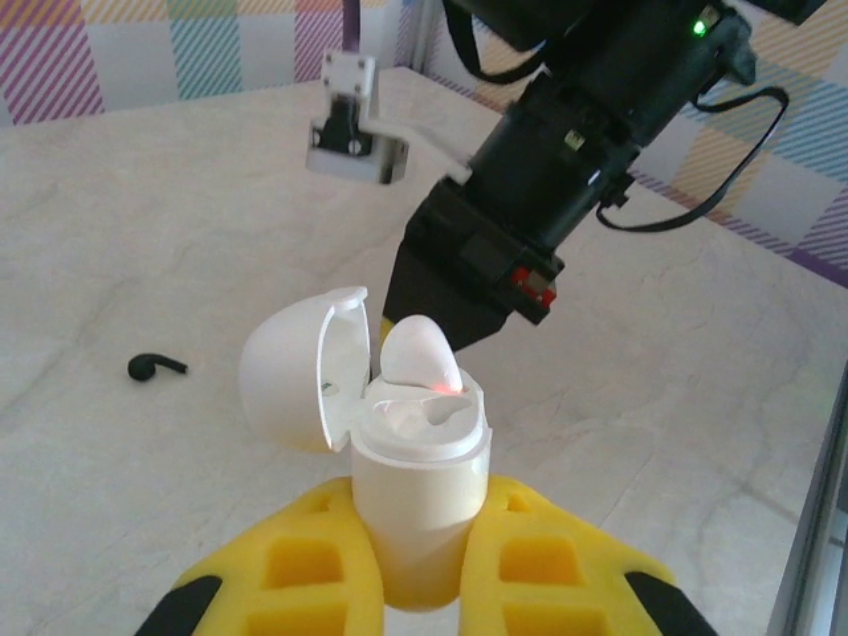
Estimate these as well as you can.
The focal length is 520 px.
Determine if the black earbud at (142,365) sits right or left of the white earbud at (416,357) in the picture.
left
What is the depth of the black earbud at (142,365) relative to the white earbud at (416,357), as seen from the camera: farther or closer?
farther
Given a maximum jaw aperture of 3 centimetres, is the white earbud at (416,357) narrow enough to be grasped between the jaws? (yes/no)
yes
